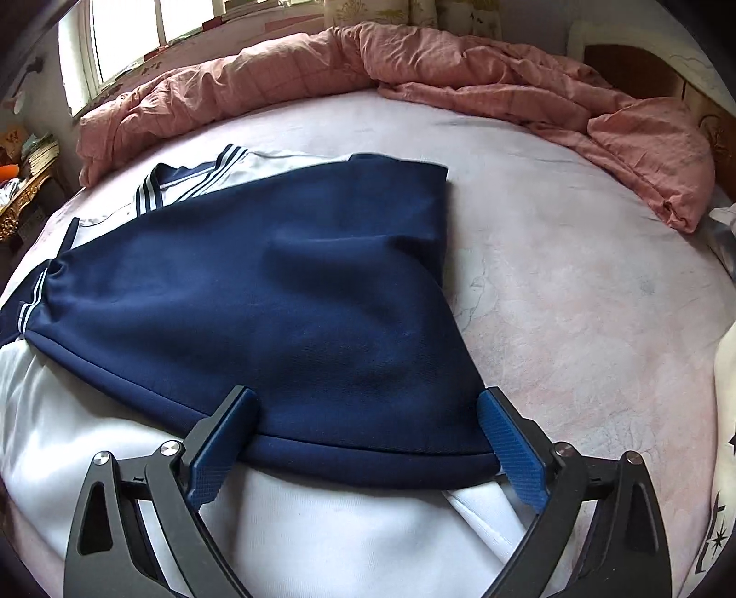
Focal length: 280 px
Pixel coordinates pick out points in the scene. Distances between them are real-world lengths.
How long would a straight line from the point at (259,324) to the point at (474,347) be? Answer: roughly 10.3 centimeters
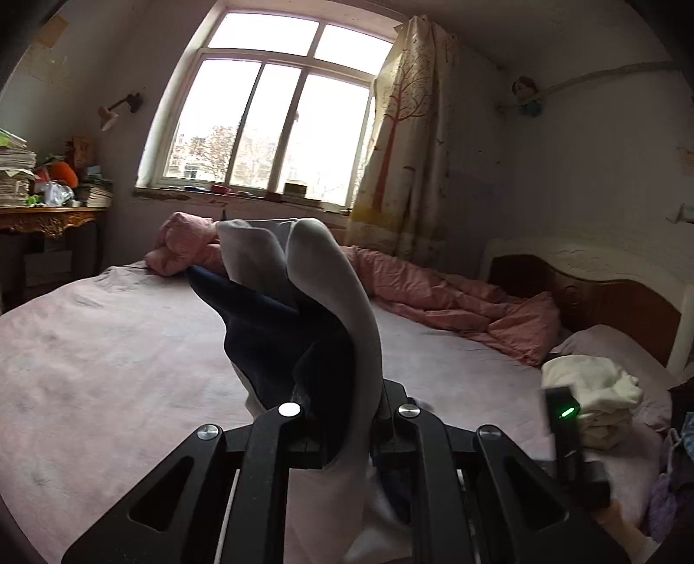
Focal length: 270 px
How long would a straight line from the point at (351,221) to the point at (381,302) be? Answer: roughly 47.4 centimeters
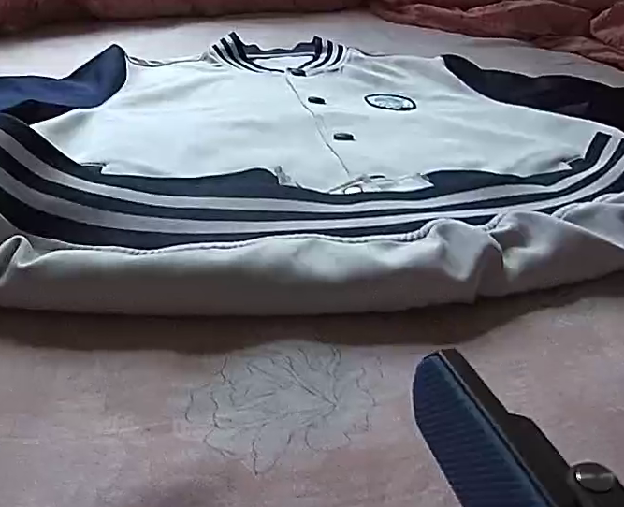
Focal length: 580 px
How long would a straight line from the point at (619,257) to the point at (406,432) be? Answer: roughly 18.2 centimeters
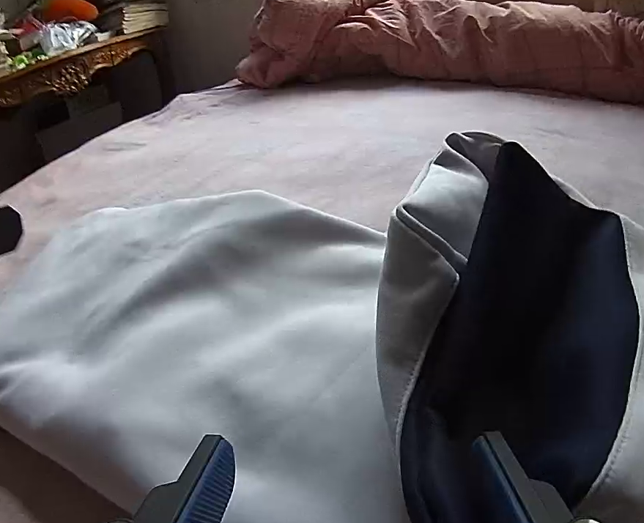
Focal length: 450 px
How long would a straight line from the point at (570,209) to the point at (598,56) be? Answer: roughly 89.0 centimeters
